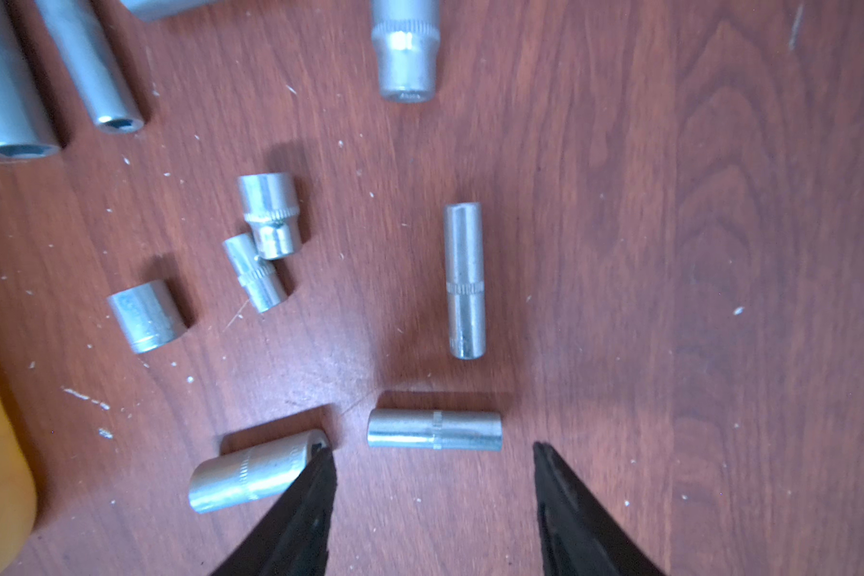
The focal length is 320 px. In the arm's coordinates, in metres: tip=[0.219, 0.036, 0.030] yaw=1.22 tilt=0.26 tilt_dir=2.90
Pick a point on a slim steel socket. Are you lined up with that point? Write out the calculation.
Slim steel socket: pixel (435, 430)
Going straight down, the gripper lands at: (445, 437)
Gap right in the picture ≈ -0.004 m
Gap up in the picture ≈ 0.002 m
Picture right, in the arm's axes = (cos(yaw), sin(yaw)) = (cos(1.22), sin(1.22)) = (0.344, 0.939)
Picture up, in the arm's axes = (-sin(yaw), cos(yaw)) = (-0.939, 0.344)
Move = gap right × picture right + gap up × picture up = -0.004 × (0.344, 0.939) + 0.002 × (-0.939, 0.344) = (-0.003, -0.003) m
Goal = tip + move = (0.219, 0.036) + (-0.003, -0.003) = (0.216, 0.033) m
Distance to move = √((-0.003)² + (-0.003)²) = 0.004 m
Lined up (within 0.02 m)? 0.004 < 0.02, so yes
